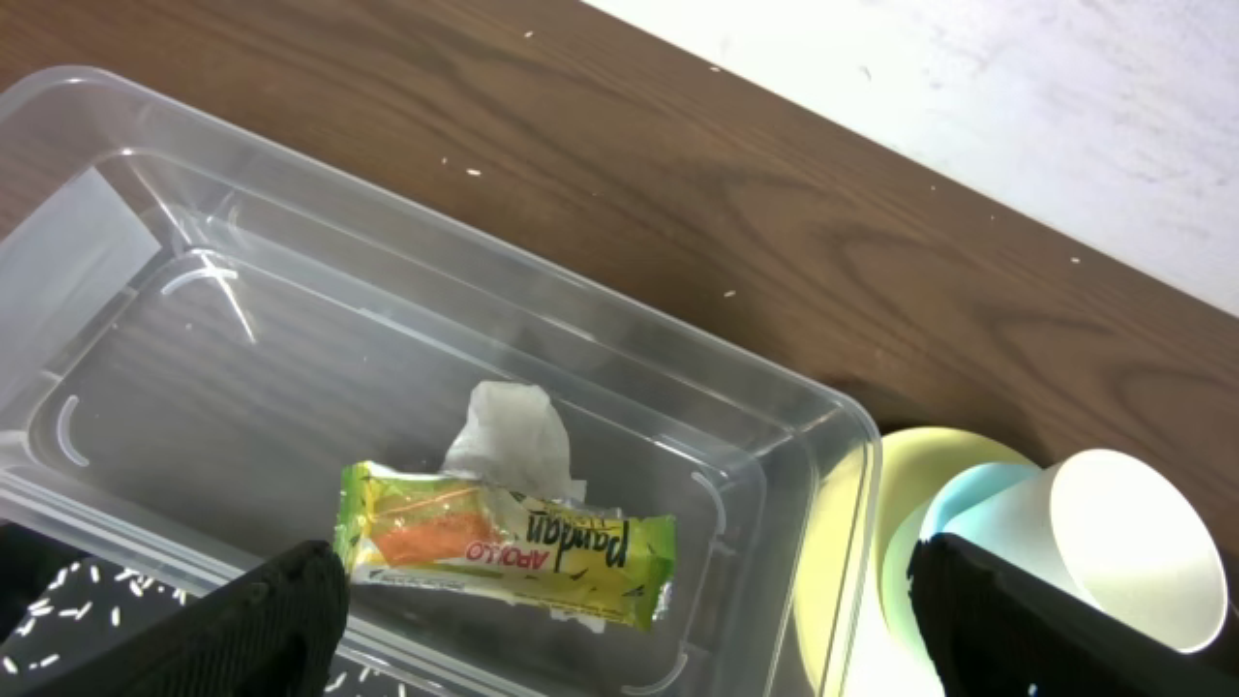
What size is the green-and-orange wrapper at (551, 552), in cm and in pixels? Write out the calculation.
True span ~ 13.0 cm
Edge pixels: (340, 518), (672, 572)
Span in the image = sqrt((672 - 340)**2 + (572 - 518)**2) = 336 px
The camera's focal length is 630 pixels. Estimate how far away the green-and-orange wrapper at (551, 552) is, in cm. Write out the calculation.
Depth = focal length * true span / span in the image = 630 * 13.0 / 336 = 24.4 cm
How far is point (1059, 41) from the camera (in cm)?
34.9
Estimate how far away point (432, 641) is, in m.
0.256
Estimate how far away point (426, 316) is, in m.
0.304
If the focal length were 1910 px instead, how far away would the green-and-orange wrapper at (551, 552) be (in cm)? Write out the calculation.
Depth = focal length * true span / span in the image = 1910 * 13.0 / 336 = 73.9 cm
